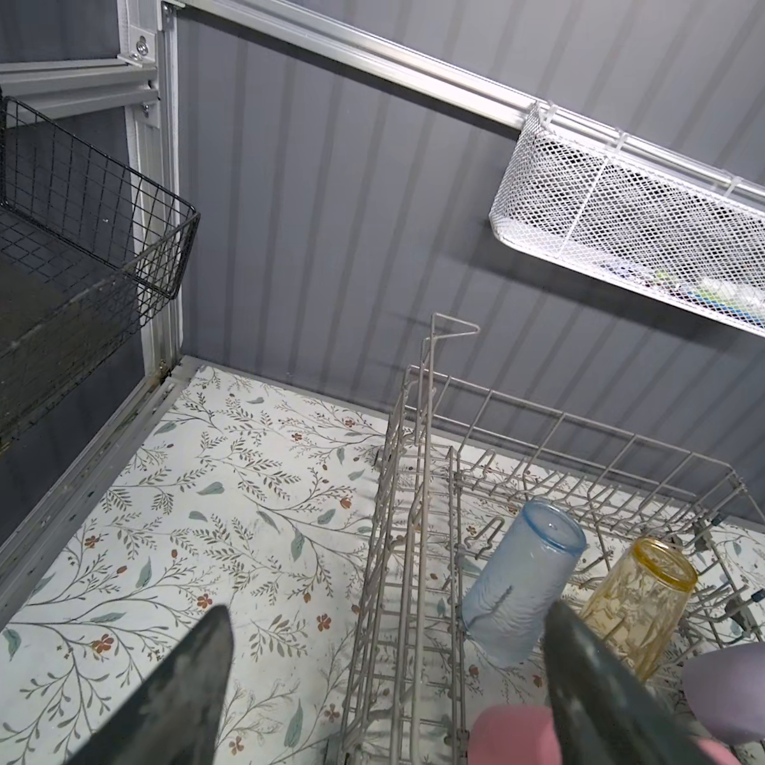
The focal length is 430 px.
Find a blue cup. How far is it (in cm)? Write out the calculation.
Location: (533, 561)
Edges: (482, 649), (567, 513)
Span in the image = √((567 - 482)² + (649 - 513)²) = 160 px
Real span ≈ 15.7 cm
Depth = focal length × real span / span in the image = 430 × 15.7 / 160 = 42.2 cm
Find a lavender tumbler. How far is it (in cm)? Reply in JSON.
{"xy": [754, 689], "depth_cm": 42.0}
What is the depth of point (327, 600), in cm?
48.6
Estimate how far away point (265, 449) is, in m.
0.62
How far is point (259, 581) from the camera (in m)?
0.48
